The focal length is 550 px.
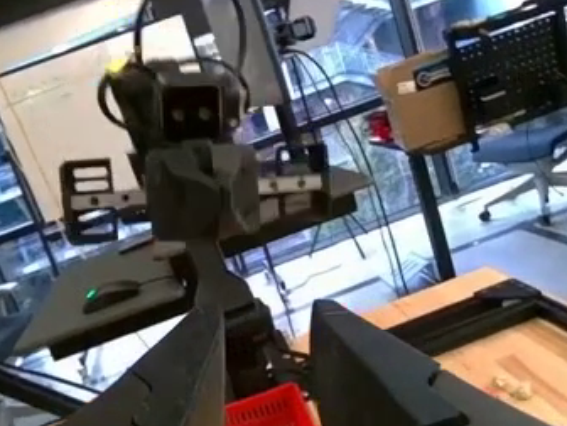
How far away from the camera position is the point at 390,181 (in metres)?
3.631

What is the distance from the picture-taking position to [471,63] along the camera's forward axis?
2240 millimetres

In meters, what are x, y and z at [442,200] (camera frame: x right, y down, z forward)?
(1.078, -0.084, 3.888)

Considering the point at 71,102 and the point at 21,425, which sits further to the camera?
the point at 71,102

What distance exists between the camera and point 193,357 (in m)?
0.077

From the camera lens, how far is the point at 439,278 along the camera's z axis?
9.438 feet

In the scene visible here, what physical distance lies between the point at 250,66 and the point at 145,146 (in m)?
0.778

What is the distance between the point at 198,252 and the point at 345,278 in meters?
2.694

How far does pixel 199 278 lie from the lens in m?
0.666

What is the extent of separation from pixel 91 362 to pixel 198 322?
329.4 cm

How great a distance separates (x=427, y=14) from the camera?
12.271 ft

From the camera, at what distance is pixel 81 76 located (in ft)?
10.020

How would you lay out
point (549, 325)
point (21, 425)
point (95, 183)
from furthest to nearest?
1. point (21, 425)
2. point (549, 325)
3. point (95, 183)

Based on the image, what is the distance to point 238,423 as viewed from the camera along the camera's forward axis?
615 millimetres

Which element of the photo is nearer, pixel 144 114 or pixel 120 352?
pixel 144 114

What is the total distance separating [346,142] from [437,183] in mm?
703

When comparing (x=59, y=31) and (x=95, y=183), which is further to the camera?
(x=59, y=31)

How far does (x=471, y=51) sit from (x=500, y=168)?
1.792 meters

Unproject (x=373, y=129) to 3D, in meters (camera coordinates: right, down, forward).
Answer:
(0.456, -0.430, 2.904)

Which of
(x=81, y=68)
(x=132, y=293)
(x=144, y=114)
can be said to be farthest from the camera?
(x=81, y=68)

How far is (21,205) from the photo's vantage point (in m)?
3.386

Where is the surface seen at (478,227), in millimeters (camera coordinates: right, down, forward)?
(1175, 91, 3473)

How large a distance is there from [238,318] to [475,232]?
9.867ft
